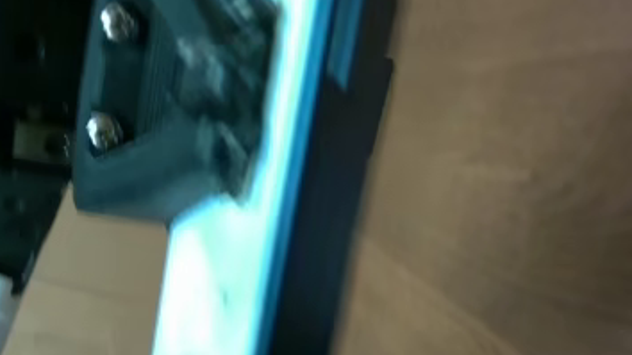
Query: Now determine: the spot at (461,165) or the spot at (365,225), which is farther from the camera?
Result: the spot at (365,225)
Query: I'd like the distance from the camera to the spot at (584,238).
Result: 15.7 inches
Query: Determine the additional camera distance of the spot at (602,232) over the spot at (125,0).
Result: 11.2 inches
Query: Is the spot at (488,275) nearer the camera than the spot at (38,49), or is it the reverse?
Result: the spot at (38,49)
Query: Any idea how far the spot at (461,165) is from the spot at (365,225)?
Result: 6.9 inches
